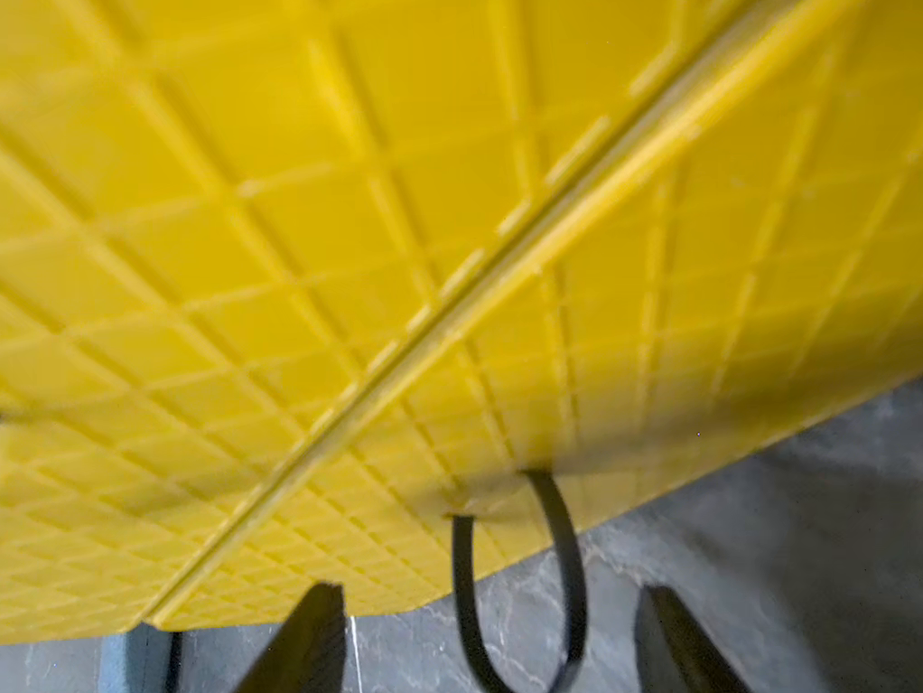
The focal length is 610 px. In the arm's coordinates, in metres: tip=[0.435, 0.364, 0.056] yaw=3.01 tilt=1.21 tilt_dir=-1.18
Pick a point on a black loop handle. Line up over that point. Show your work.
Black loop handle: at (573, 554)
Spot straight below the gripper: (500, 610)
Gap right in the picture ≈ 0.011 m
Gap up in the picture ≈ 0.007 m
Picture right, in the arm's axes = (cos(yaw), sin(yaw)) = (cos(3.01), sin(3.01)) = (-0.991, 0.131)
Picture up, in the arm's axes = (-sin(yaw), cos(yaw)) = (-0.131, -0.991)
Move = gap right * picture right + gap up * picture up = 0.011 * (-0.991, 0.131) + 0.007 * (-0.131, -0.991) = (-0.012, -0.005) m
New position = tip + move = (0.435, 0.364) + (-0.012, -0.005) = (0.423, 0.359) m
Distance to move = sqrt((-0.012)^2 + (-0.005)^2) = 0.013 m
Lined up before the move (within 0.02 m)? 0.013 < 0.02, so yes
